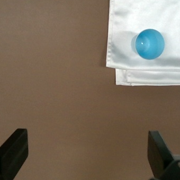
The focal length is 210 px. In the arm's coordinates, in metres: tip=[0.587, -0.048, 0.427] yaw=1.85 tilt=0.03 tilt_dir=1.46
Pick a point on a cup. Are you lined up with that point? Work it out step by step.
Cup: pixel (148, 44)
Going straight down, the gripper lands at: (93, 69)
Error right in the picture ~ 0.139 m
Error up in the picture ~ 0.070 m
Picture right, in the arm's axes = (cos(yaw), sin(yaw)) = (cos(1.85), sin(1.85)) = (-0.276, 0.961)
Picture up, in the arm's axes = (-sin(yaw), cos(yaw)) = (-0.961, -0.276)
Move = error right * picture right + error up * picture up = 0.139 * (-0.276, 0.961) + 0.070 * (-0.961, -0.276) = (-0.106, 0.114) m
New position = tip + move = (0.587, -0.048) + (-0.106, 0.114) = (0.481, 0.066) m
Length of the move = sqrt((-0.106)**2 + 0.114**2) = 0.156 m
Lined up (within 0.02 m)? 0.156 >= 0.02, so no
